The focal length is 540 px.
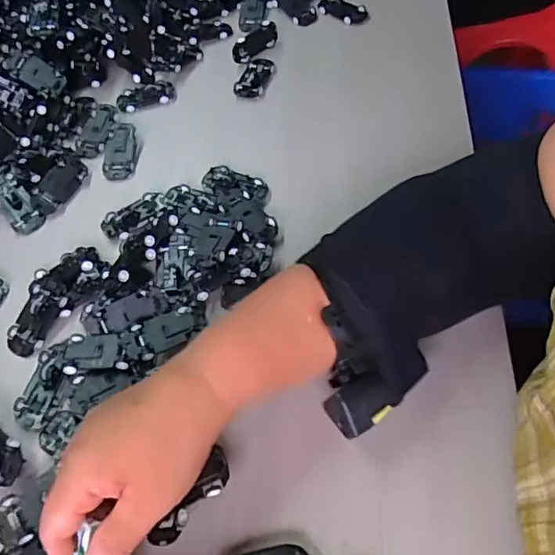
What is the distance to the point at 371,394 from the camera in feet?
1.202

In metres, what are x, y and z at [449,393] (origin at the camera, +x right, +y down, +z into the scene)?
(0.125, 0.081, 0.418)

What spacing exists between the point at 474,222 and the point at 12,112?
492 millimetres

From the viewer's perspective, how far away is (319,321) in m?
0.341

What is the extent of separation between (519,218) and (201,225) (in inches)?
9.97

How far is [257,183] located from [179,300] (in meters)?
0.138

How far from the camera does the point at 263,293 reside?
35.7cm

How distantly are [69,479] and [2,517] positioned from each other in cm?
9.5

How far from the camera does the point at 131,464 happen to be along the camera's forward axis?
30.5 cm

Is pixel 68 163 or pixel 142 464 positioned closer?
pixel 142 464

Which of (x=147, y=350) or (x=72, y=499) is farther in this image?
(x=147, y=350)

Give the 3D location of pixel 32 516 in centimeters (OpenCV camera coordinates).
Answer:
(-16.1, 15.2, 36.5)

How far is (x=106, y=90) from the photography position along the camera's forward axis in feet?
1.986

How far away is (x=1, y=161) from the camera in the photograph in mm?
539

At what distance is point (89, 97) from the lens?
593mm

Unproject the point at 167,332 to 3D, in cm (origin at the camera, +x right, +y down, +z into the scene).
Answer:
(-8.6, 4.0, 42.2)

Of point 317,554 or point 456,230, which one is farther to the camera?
point 456,230

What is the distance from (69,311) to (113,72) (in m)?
0.302

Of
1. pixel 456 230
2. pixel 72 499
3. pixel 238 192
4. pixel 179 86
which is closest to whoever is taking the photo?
pixel 72 499

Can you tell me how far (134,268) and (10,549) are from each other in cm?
21.2

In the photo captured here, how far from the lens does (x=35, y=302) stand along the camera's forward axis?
43.8cm

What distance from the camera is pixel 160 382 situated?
1.060 feet

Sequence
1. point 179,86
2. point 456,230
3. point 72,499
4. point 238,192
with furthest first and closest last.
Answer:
point 179,86 > point 238,192 > point 456,230 > point 72,499
